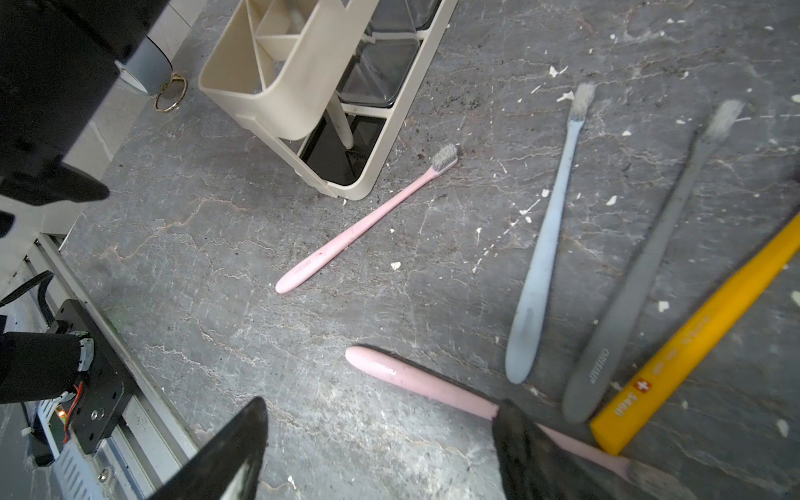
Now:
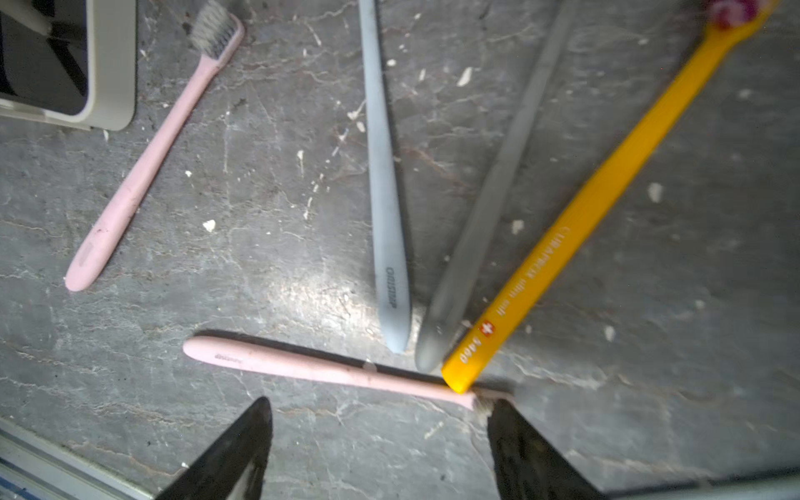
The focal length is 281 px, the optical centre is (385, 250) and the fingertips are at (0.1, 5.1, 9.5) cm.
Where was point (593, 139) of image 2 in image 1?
[726, 251]
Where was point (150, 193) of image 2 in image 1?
[360, 239]
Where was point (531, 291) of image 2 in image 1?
[684, 359]
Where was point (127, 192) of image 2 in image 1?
[351, 233]
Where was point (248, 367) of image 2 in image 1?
[398, 382]
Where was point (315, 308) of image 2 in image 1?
[466, 343]
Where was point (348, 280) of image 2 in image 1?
[500, 325]
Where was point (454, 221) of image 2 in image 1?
[602, 293]
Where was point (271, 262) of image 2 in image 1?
[436, 299]
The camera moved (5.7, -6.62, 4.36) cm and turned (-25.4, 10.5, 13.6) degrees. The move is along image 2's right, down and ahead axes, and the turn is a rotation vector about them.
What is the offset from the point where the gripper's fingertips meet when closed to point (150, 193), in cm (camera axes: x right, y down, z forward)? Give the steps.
In image 1: (360, 239)
Lens distortion: small
Corrected for the turn = (360, 239) rotated by (25.4, -10.5, -13.6) degrees = (281, 115)
Disparity in x = 281 - 150 = 131 px
Pixels from centre = 281 - 385 = -104 px
Depth = (focal length * move right - pixels from centre * move ahead) / disparity = (281 * 5.7 - (-104) * 4.36) / 131 = (1601.7 - (-453.44)) / 131 = 2055.14 / 131 = 15.7 cm
Right of the camera: about -13.1 cm
Down from the camera: about -2.9 cm
From the fingertips = (right, down, depth) - fingertips = (-13.1, -2.9, 15.7) - (0.1, 5.1, 9.5) = (-13.2, -8.0, 6.2) cm
Between the fingers? no
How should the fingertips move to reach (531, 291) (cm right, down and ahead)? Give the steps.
In image 1: (684, 359)
Lens distortion: small
Corrected for the turn = (684, 359) rotated by (25.4, -10.5, -13.6) degrees = (589, 169)
Disparity in y = 169 - 291 = -122 px
Pixels from centre = 169 - 250 = -81 px
Depth = (focal length * move down - pixels from centre * move ahead) / disparity = (281 * (-6.62) - (-81) * 4.36) / (-122) = (-1860.22 - (-353.16)) / (-122) = -1507.06 / (-122) = 12.4 cm
Right of the camera = (x - centre x) * depth / focal length = (531 - 385) * 12.4 / 281 = 6.4 cm
Down from the camera = (y - centre y) * depth / focal length = (291 - 250) * 12.4 / 281 = 1.8 cm
From the fingertips = (right, down, depth) - fingertips = (6.4, 1.8, 12.4) - (0.1, 5.1, 9.5) = (6.3, -3.3, 2.9) cm
Between the fingers? no
